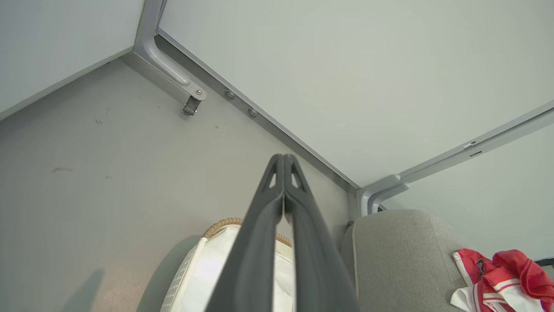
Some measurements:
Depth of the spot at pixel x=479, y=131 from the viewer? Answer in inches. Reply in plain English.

24.7 inches.

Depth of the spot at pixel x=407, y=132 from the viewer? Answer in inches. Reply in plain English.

26.7 inches.

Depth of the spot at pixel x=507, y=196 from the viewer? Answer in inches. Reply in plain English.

30.2 inches.

